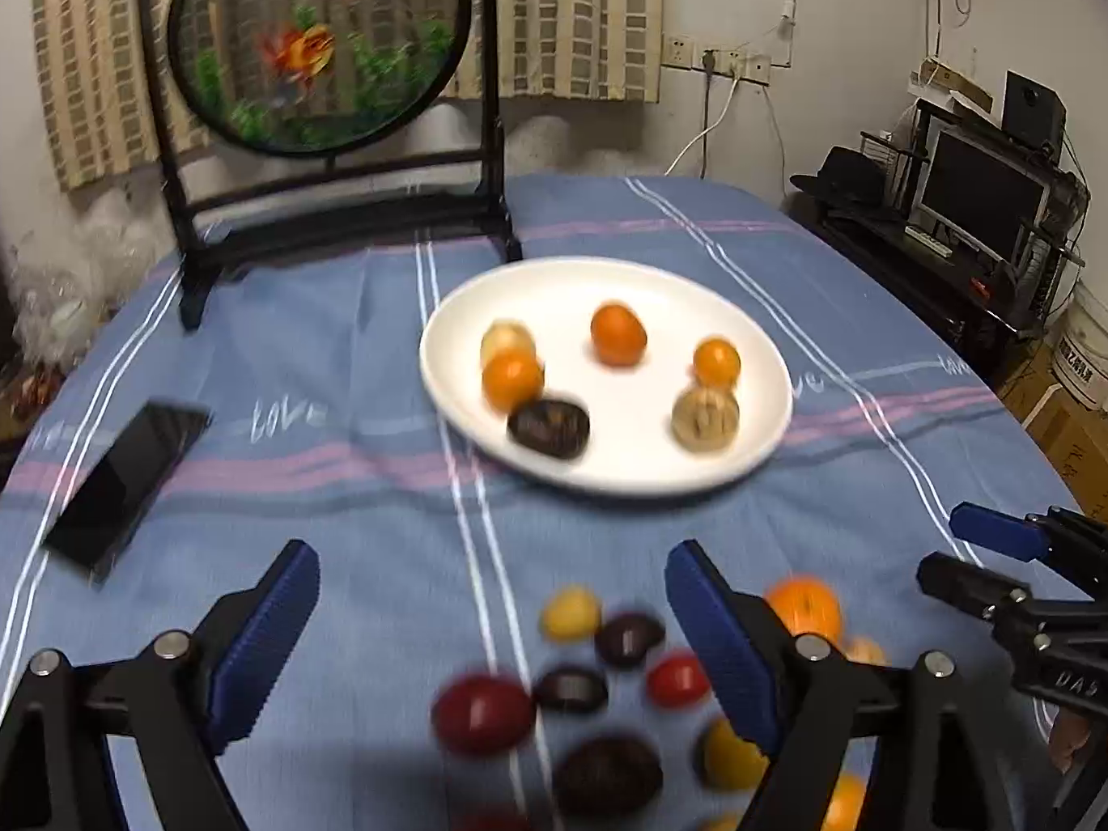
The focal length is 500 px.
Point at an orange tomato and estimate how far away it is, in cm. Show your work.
Location: (618, 335)
Edge pixels: (613, 302), (624, 366)
Span in the image = √((624 - 613)² + (366 - 302)²) = 65 px
Physical span ≈ 4.5 cm
Distance from the camera = focal length · physical span / span in the image = 500 · 4.5 / 65 = 34.6 cm
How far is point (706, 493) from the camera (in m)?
0.267
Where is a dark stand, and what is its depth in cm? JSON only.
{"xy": [434, 211], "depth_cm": 50.2}
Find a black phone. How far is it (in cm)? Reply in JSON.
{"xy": [110, 503], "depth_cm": 25.5}
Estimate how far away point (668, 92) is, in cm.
99.2
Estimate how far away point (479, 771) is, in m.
0.164
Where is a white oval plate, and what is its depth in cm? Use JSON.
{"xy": [632, 455], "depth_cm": 28.7}
